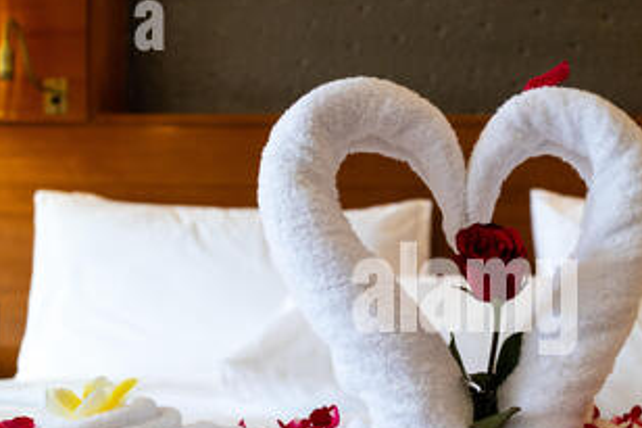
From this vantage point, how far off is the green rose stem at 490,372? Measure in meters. 0.990 meters
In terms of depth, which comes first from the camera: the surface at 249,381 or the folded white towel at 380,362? the folded white towel at 380,362
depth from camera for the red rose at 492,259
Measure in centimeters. 92.4 centimeters
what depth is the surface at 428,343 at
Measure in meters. 0.934 meters
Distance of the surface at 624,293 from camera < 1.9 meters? yes
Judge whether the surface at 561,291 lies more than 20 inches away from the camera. yes
